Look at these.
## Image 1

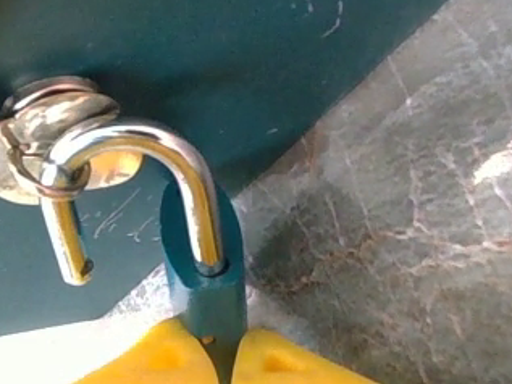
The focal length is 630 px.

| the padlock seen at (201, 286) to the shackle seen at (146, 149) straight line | 2.2 cm |
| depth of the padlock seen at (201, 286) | 8.6 cm |
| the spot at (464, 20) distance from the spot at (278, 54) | 2.4 cm |
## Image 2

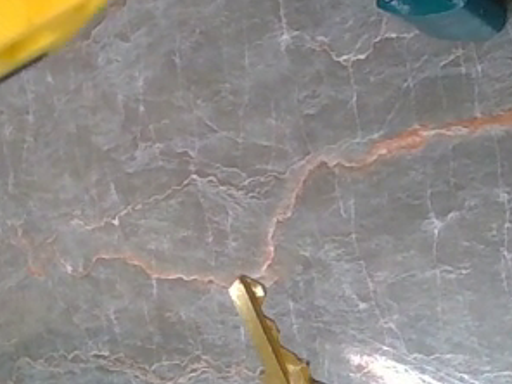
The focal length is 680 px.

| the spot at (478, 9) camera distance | 15.7 cm |
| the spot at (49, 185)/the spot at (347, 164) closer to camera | the spot at (347, 164) |
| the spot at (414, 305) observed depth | 19.0 cm |
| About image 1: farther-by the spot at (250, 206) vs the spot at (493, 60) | 3.5 cm |
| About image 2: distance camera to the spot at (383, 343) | 19.7 cm |
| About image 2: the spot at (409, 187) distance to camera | 19.0 cm |
